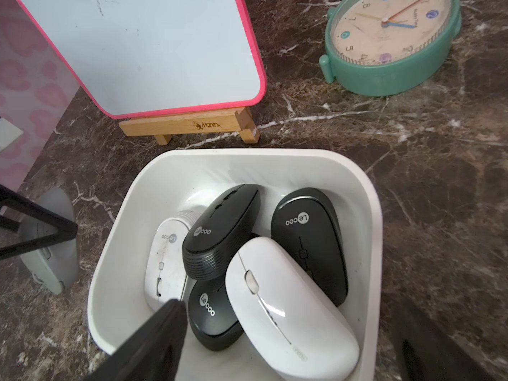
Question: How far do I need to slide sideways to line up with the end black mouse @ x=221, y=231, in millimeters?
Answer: Left by 55 millimeters.

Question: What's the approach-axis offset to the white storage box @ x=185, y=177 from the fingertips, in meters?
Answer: 0.179 meters.

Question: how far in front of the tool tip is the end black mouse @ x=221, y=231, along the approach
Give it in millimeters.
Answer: 101 millimeters.

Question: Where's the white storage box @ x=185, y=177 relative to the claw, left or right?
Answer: Left.

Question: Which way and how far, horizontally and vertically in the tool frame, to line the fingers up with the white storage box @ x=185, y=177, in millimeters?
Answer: Left by 113 millimeters, down by 35 millimeters.

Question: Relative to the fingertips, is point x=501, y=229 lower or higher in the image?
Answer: Higher.

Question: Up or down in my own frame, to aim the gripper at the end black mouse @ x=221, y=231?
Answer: Down.

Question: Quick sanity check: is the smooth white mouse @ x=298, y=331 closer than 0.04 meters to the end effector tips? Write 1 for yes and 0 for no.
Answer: 0

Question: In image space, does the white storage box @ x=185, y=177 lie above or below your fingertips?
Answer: Above.

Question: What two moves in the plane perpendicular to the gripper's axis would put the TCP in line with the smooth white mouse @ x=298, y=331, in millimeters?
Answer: Right by 8 millimeters, down by 65 millimeters.

